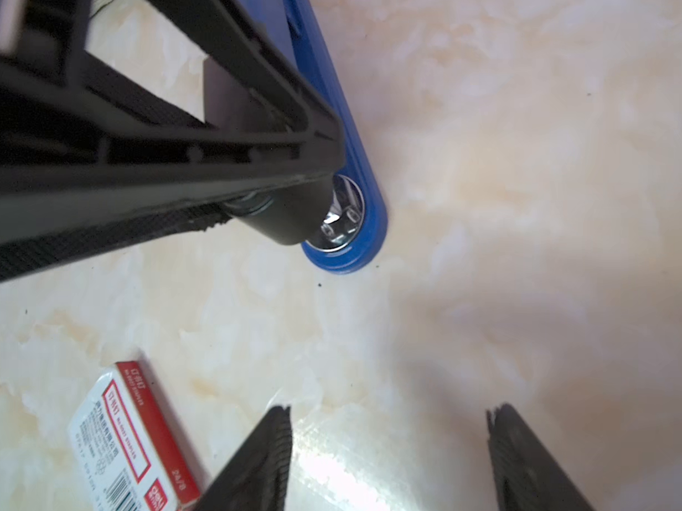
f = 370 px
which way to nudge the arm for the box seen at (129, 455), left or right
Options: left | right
left

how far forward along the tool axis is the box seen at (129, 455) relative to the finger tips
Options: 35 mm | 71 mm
35 mm

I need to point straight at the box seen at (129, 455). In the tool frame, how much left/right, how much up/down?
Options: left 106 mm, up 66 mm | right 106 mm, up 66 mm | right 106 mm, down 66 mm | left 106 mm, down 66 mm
left 106 mm, down 66 mm

